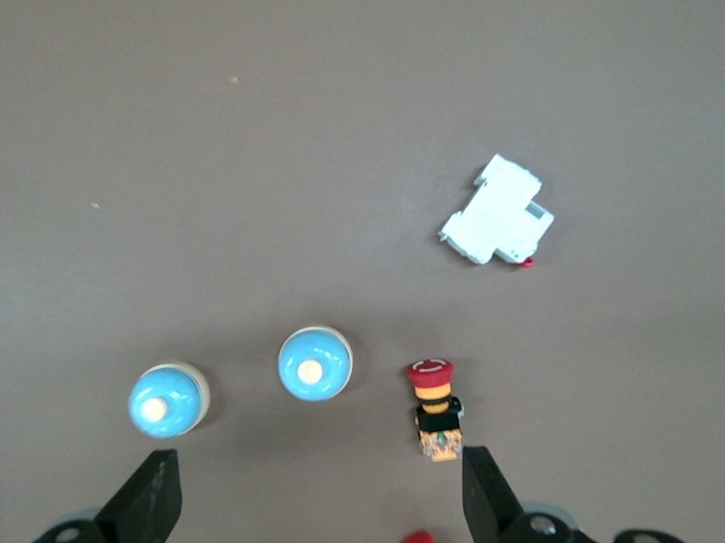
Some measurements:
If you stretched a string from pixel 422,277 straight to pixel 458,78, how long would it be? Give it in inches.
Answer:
approximately 6.7 in
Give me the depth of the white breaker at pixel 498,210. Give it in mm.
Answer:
approximately 378 mm
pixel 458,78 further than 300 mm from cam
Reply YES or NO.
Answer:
YES
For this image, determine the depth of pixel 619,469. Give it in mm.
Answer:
approximately 411 mm
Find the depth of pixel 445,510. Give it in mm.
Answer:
approximately 418 mm
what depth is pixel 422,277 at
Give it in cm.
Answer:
approximately 41.4 cm
